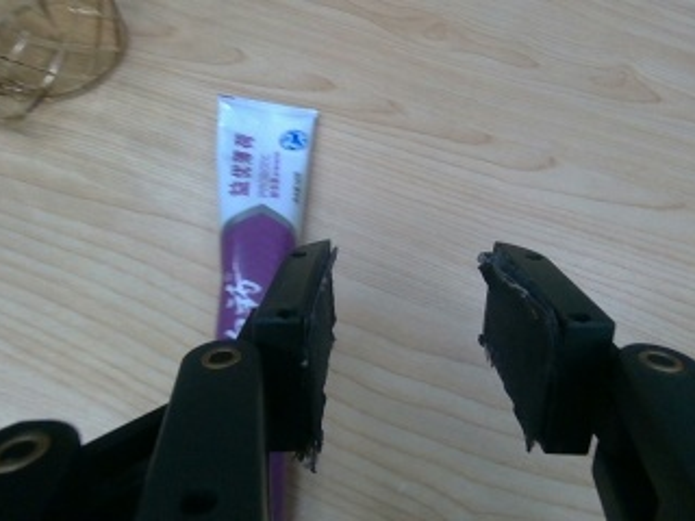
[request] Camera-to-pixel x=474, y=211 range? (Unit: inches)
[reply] approx. 8.5 in
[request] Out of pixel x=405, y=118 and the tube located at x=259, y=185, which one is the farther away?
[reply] pixel x=405, y=118
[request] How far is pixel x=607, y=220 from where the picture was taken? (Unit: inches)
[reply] approx. 8.6 in
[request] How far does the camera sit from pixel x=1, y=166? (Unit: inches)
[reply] approx. 8.6 in
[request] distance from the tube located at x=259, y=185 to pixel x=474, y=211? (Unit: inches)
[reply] approx. 3.8 in
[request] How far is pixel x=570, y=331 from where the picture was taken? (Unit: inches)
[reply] approx. 2.8 in
